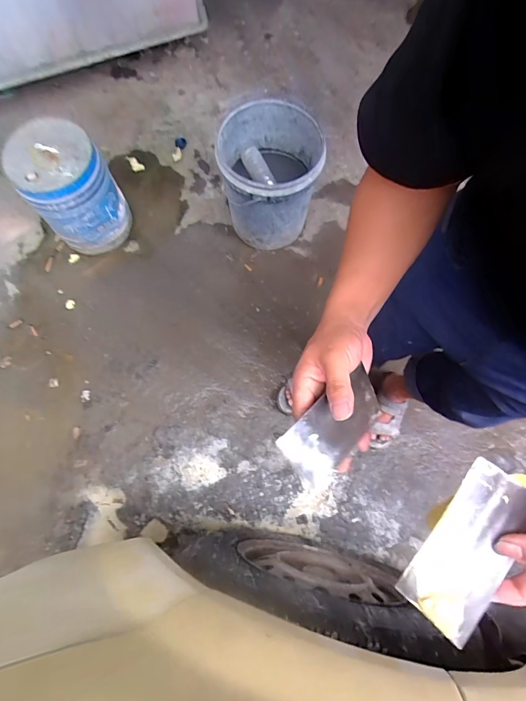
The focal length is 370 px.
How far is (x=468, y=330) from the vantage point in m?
0.567

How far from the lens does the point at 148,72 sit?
1691 mm

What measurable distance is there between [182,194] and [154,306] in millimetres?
509

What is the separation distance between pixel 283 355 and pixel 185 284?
0.442 meters

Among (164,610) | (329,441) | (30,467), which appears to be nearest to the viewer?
(329,441)

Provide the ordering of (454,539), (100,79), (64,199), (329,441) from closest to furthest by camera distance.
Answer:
(454,539) < (329,441) < (64,199) < (100,79)

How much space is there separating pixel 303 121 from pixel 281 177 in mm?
230

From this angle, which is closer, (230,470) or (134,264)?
(230,470)

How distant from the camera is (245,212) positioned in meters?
1.301

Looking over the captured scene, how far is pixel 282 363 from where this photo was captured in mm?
1270

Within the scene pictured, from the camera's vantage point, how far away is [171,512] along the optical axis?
1.146 meters

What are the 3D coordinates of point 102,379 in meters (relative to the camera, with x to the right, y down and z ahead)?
(-0.540, 0.099, 1.249)

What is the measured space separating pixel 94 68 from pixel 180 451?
153.2 cm

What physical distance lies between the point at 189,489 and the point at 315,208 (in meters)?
1.105

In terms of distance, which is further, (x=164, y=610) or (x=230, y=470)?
(x=230, y=470)

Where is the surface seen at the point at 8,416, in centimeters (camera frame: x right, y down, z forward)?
(-84.5, 22.0, 123.3)

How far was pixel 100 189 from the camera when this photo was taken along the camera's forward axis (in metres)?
1.170

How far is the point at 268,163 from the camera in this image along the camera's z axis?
1.297m

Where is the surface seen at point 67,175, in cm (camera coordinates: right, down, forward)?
(-56.7, -50.9, 108.1)

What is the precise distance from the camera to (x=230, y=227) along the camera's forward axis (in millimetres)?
1457

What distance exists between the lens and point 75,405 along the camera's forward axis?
1243 millimetres

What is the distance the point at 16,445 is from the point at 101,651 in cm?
105.7

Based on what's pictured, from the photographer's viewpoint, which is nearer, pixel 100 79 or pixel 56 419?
pixel 56 419
